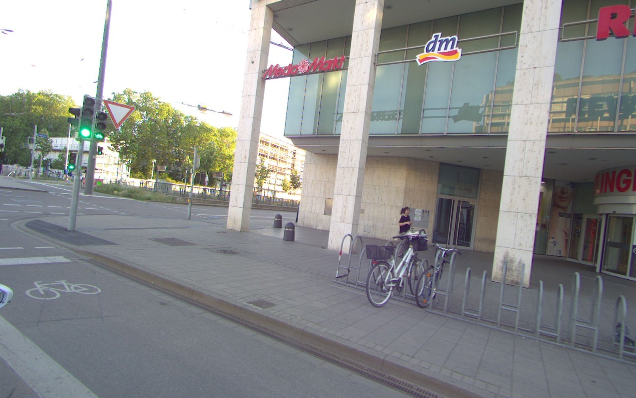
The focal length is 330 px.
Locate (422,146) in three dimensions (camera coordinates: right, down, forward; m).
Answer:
(4.29, -2.45, 13.62)

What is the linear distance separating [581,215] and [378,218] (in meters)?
11.3

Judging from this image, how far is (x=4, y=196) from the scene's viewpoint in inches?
631

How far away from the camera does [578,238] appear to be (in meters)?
17.9

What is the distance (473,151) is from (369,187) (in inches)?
216

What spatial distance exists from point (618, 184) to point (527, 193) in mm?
7554

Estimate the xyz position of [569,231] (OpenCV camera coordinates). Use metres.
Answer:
(13.74, 1.26, 17.98)

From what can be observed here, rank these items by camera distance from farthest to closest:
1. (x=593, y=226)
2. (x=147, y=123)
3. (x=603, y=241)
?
(x=147, y=123) > (x=593, y=226) > (x=603, y=241)

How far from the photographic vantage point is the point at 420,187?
16.5 metres

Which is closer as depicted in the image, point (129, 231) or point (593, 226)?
point (129, 231)

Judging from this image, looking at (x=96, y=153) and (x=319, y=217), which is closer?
(x=319, y=217)

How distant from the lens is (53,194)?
20.2m

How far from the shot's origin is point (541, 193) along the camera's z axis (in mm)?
8220

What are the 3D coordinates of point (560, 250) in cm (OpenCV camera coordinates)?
(1320, 223, 1790)

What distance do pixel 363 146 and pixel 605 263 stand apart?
37.9 feet

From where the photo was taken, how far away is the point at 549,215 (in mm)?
19349

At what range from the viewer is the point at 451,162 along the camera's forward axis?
15.9m

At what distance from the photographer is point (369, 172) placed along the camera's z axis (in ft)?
56.8

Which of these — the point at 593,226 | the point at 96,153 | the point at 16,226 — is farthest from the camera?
the point at 96,153

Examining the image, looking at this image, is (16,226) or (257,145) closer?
(16,226)

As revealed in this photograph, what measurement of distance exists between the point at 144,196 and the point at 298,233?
16729mm

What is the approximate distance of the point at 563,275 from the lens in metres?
11.4

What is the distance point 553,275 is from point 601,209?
522 centimetres
